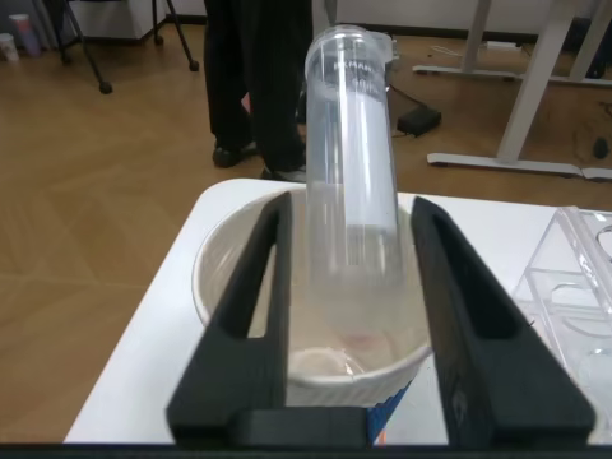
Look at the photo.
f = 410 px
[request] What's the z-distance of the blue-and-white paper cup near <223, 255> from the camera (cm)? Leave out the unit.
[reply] 12.3
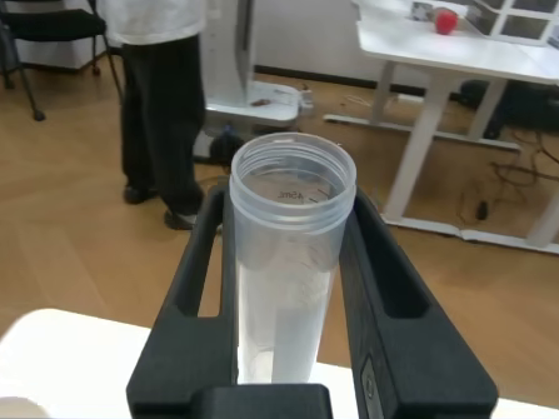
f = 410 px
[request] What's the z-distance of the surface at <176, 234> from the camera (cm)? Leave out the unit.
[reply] 153.2
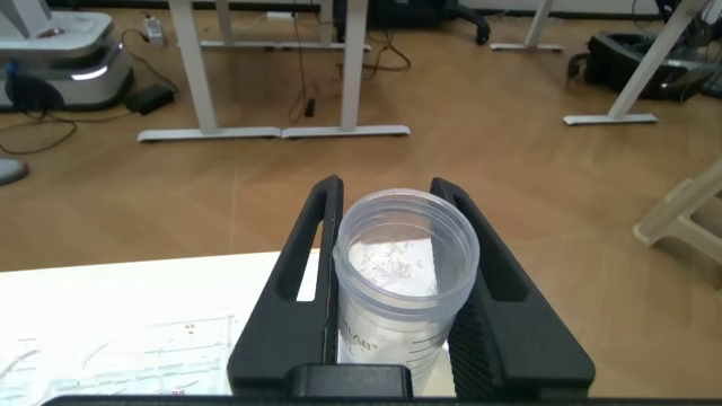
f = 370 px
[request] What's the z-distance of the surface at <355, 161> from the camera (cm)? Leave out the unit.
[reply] 157.1
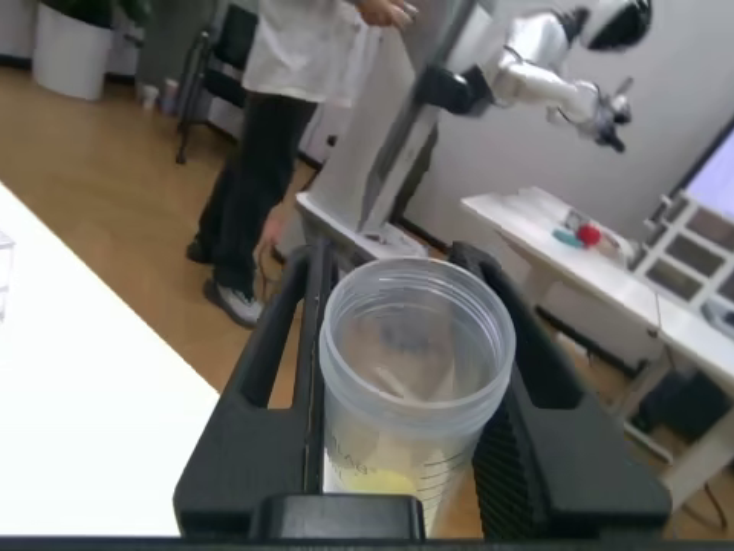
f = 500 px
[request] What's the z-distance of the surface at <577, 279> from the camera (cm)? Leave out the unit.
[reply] 128.8
